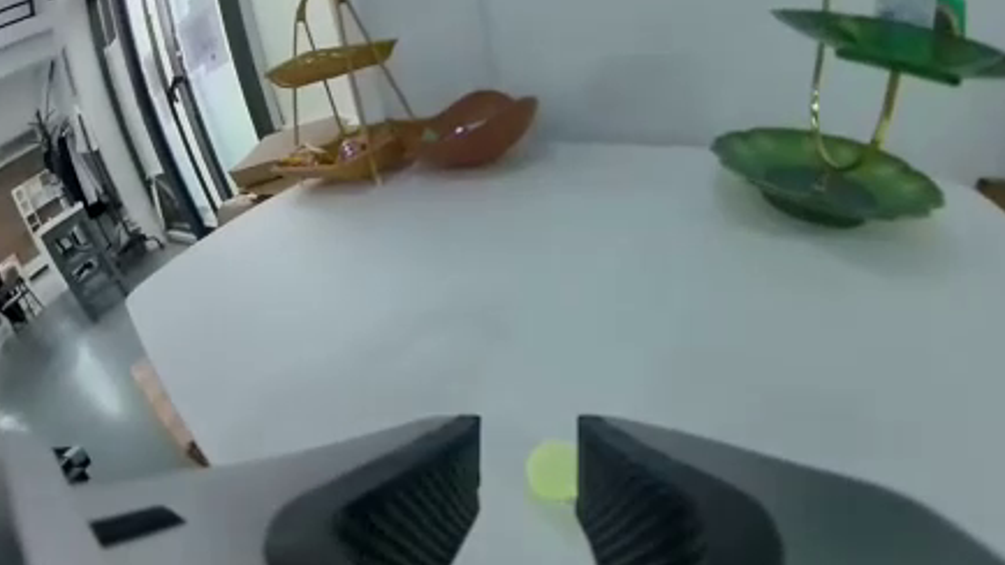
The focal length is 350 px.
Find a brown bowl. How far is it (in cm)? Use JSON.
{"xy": [473, 130], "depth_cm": 46.1}
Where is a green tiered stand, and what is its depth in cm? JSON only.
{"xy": [830, 181], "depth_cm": 30.2}
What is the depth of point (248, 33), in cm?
119.3
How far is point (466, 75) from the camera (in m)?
0.702
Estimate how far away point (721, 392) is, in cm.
17.2
